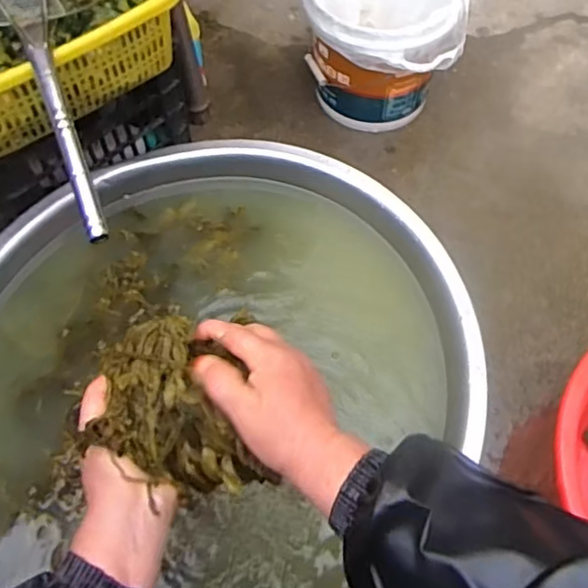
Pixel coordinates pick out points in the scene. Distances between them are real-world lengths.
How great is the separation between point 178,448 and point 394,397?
378mm

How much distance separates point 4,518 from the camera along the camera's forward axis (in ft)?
2.48

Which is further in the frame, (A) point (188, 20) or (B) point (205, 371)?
(A) point (188, 20)

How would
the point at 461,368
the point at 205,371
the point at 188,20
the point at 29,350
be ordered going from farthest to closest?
the point at 188,20 → the point at 29,350 → the point at 461,368 → the point at 205,371

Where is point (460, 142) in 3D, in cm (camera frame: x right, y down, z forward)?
(32.2, -29.4, 112.1)

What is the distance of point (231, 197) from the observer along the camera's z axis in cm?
94.8

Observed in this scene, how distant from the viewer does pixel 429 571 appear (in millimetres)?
394

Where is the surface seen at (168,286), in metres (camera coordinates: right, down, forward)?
(-0.168, -0.021, 0.874)

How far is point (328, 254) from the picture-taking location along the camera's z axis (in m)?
0.92

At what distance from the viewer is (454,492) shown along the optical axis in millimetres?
419

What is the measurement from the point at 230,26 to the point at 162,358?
40.82 inches

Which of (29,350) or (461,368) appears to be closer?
(461,368)

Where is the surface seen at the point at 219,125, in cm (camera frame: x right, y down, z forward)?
(-14.1, -33.2, 115.9)

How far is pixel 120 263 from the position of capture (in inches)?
35.11

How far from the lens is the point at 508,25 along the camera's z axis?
1.25 metres

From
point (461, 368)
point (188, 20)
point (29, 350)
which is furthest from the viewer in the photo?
point (188, 20)

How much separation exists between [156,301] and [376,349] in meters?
0.30

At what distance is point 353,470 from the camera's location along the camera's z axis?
43.7 centimetres

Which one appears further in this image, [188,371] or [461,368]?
[461,368]

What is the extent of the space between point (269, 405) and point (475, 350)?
38.6cm

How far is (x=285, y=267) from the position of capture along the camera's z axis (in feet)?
2.95

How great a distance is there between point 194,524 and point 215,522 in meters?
0.02

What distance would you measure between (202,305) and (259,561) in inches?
12.01
